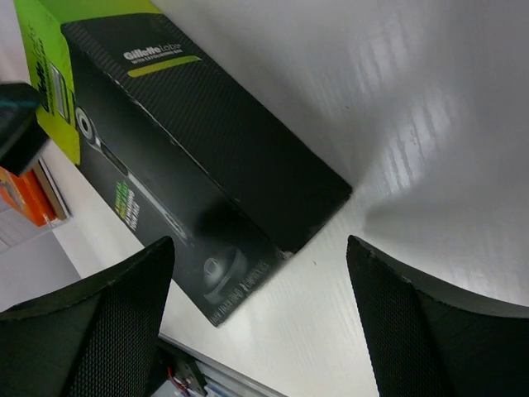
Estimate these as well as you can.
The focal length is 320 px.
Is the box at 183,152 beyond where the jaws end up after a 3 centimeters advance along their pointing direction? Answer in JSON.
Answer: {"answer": false}
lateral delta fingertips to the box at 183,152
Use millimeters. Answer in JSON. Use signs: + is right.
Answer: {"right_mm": -29}
